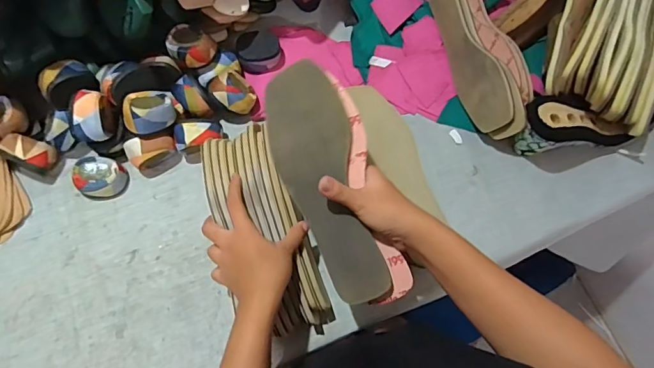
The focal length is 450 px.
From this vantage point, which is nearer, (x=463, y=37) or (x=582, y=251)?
(x=463, y=37)

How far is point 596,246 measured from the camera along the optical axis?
1.08m

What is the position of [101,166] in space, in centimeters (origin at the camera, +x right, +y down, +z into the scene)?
(-28.7, -2.2, 57.1)

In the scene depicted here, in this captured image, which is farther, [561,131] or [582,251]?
[582,251]

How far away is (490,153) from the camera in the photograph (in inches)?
24.83

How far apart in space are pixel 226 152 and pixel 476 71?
1.133 feet

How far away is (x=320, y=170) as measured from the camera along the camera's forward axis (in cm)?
44.0

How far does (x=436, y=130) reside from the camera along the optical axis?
64.0 cm

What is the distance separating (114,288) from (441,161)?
1.501 ft

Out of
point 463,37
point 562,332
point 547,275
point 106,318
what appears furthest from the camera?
point 547,275

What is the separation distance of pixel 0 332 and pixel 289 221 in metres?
0.37

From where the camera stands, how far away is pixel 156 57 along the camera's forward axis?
2.009 feet

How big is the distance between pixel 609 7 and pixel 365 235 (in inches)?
17.00

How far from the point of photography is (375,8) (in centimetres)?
66.8

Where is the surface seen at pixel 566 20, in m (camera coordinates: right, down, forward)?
(0.315, -0.215, 0.591)

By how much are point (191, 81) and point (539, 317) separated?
49.5 centimetres

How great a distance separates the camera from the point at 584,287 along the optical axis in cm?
130.2

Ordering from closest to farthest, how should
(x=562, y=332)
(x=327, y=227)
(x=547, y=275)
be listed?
1. (x=562, y=332)
2. (x=327, y=227)
3. (x=547, y=275)

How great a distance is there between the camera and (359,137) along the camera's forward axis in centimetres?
44.8

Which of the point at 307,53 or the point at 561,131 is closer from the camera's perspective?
the point at 561,131

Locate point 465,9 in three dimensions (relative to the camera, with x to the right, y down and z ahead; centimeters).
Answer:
(19.1, -24.0, 62.2)

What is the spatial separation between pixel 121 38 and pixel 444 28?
0.44m

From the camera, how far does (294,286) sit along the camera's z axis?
506 millimetres
